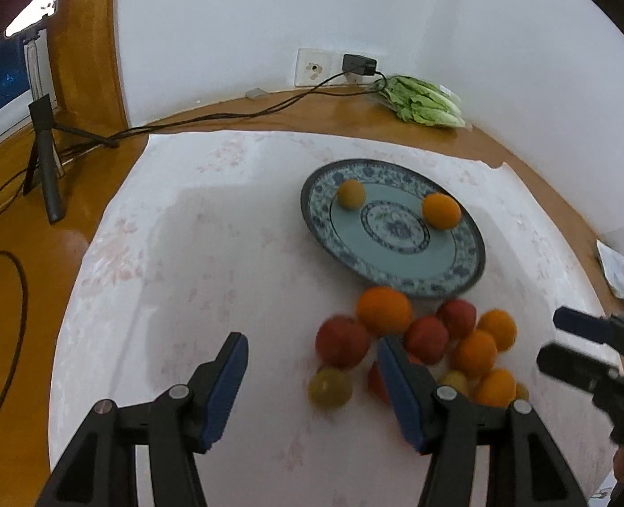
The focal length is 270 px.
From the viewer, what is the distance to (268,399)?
5.37 inches

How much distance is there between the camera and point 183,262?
0.611ft

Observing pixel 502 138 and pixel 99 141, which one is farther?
pixel 502 138

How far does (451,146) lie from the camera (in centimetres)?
43.2

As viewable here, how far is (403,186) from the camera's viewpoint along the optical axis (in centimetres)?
28.1

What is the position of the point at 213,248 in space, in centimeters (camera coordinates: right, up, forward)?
(-7.5, 0.4, 19.8)

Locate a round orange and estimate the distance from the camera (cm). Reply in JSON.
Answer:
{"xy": [441, 210], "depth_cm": 22.5}

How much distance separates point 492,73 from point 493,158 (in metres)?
0.28

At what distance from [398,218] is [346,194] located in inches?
2.22

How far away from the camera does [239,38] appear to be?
13.63 inches

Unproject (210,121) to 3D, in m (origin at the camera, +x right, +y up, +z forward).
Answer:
(-0.151, 0.200, 0.356)

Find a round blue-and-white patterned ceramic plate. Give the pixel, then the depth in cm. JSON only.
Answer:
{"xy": [465, 271], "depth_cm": 20.6}

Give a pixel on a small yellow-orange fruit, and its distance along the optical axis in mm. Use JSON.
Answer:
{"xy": [351, 194], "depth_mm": 231}

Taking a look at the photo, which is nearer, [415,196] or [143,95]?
[415,196]

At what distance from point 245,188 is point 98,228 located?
150 mm

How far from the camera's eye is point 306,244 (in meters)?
0.21

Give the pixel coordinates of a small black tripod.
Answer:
(47, 156)

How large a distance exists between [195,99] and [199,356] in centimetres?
42.5

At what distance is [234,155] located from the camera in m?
0.29

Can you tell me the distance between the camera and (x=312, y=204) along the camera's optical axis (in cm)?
22.7

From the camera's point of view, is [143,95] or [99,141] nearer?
[99,141]
